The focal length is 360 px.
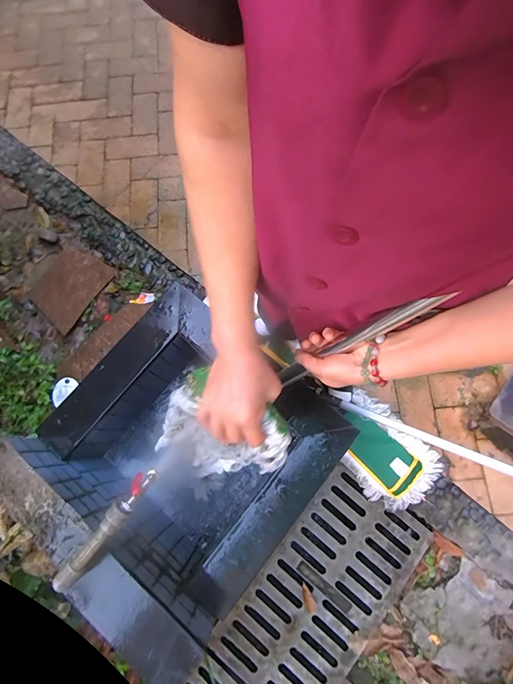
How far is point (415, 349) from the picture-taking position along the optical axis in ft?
1.259

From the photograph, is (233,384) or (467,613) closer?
(233,384)

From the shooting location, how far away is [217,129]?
0.896ft

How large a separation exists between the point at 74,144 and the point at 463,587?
2159mm

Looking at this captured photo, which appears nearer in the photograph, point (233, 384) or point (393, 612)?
point (233, 384)

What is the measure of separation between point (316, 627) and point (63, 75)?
7.945 ft

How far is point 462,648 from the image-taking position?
101.9cm

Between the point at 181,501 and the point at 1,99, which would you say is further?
the point at 1,99

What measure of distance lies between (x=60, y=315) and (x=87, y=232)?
36.9 centimetres

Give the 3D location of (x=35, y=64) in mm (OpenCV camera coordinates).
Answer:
(-1031, -1296, 1672)

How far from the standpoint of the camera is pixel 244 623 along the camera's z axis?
105.8cm

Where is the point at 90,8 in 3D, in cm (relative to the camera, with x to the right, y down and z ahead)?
(-78.2, -157.1, 168.5)

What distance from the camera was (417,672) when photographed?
101.7 centimetres

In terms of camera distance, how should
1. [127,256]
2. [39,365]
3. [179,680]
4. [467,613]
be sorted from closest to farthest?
[179,680] < [467,613] < [39,365] < [127,256]

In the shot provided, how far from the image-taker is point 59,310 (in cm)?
135.4

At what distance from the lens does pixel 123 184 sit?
4.838ft

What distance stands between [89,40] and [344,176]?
2.154 m

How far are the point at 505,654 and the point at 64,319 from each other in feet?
5.781

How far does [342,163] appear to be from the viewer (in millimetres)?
179

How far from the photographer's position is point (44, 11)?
1742 mm

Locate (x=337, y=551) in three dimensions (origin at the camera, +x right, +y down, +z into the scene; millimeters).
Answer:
(253, 654, 1117)

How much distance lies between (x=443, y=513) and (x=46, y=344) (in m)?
1.469

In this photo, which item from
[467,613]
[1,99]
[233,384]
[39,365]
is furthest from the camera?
[1,99]
